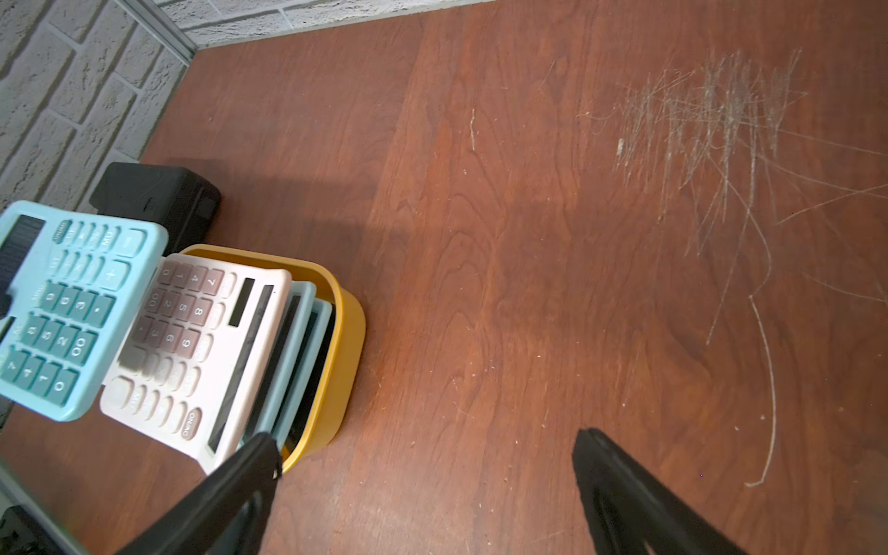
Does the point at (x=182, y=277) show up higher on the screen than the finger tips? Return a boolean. true
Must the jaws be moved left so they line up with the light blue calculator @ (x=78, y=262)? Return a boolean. true
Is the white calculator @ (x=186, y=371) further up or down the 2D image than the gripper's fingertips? up
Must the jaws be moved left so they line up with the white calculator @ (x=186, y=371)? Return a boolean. true
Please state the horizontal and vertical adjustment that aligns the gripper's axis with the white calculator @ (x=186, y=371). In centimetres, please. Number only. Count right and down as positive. (-17.0, 6.7)
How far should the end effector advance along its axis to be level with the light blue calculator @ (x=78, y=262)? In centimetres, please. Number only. 13.2
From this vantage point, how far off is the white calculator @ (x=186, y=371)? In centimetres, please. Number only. 21.7
